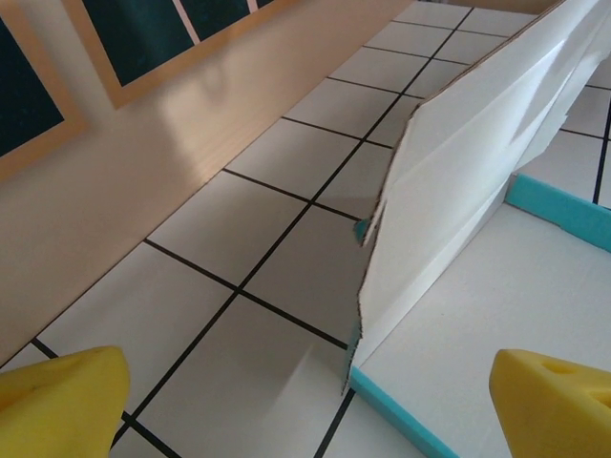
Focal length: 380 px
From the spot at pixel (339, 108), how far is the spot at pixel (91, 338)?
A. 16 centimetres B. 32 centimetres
B
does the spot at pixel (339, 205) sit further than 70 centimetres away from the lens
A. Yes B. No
B
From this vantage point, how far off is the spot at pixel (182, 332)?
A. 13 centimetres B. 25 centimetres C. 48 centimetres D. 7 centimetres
B
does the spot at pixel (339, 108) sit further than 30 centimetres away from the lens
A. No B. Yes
B
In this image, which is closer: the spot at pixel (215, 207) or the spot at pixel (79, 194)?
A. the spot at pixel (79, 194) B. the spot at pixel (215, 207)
A
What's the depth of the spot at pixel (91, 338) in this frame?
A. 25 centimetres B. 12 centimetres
A
